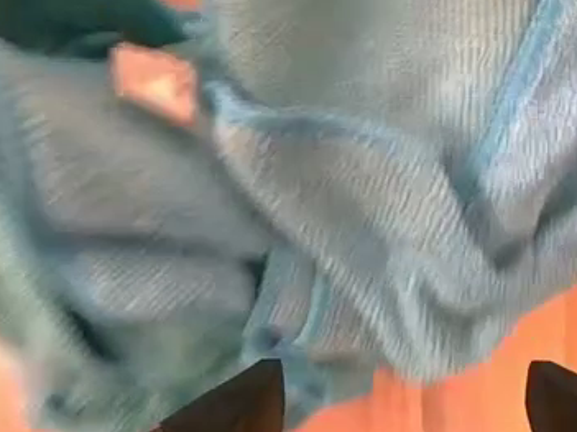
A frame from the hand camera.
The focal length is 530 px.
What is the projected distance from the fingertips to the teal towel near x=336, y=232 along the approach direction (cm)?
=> 4.1 cm
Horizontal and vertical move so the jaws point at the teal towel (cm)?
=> left 1.7 cm / up 2.3 cm
